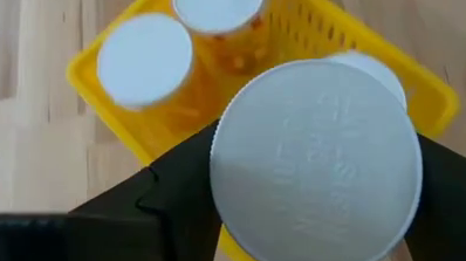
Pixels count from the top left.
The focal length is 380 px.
Query: Which side of the image would the yellow basket at pixel (316, 31) move toward on its way to the round white cap at pixel (145, 59), the left or the right?
Result: Left
Query: Is the round white cap at pixel (145, 59) narrow enough to fit in a gripper that opens to 20mm?
Result: No
